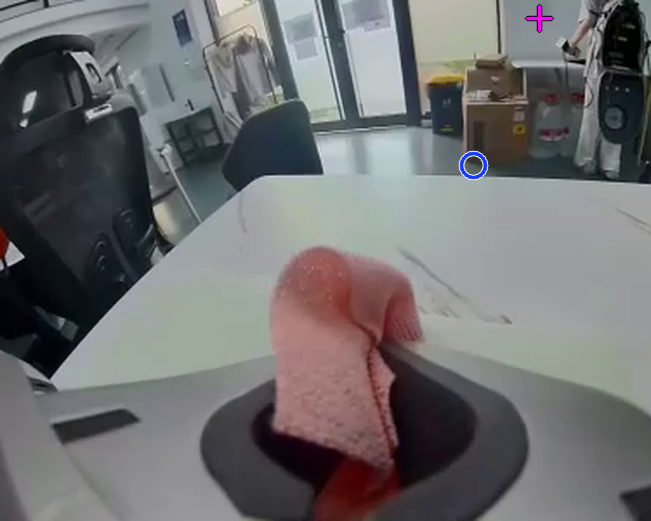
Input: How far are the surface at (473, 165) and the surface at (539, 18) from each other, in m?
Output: That's roughly 1.57 m.
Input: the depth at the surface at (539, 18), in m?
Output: Looks like 1.18 m.
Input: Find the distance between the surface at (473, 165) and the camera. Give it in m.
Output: The surface at (473, 165) sits about 1.78 m away.
